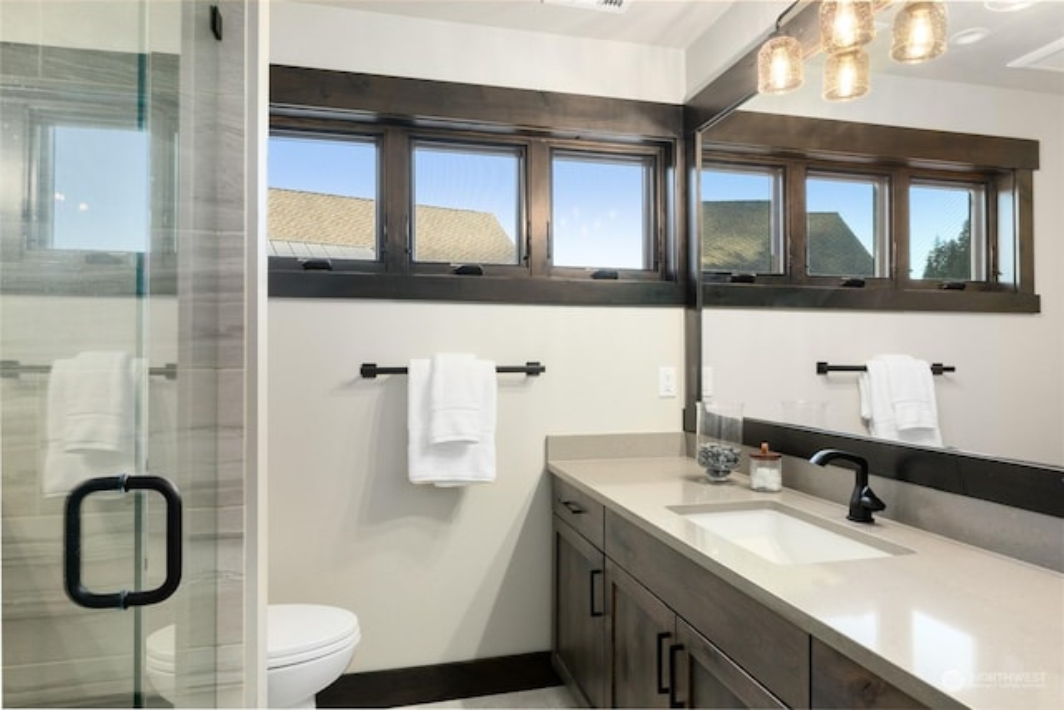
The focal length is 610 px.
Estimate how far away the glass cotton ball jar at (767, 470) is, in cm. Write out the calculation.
Opposite edges: (765, 441), (765, 492)
Physical span ~ 14.6 cm
Span in pixels = 492 - 441 = 51 px
Distance from the camera = focal length * physical span / span in pixels = 610 * 14.6 / 51 = 174.6 cm
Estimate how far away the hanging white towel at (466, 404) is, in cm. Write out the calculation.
Opposite edges: (462, 354), (462, 442)
Physical span ~ 30.6 cm
Span in pixels = 442 - 354 = 88 px
Distance from the camera = focal length * physical span / span in pixels = 610 * 30.6 / 88 = 212.1 cm
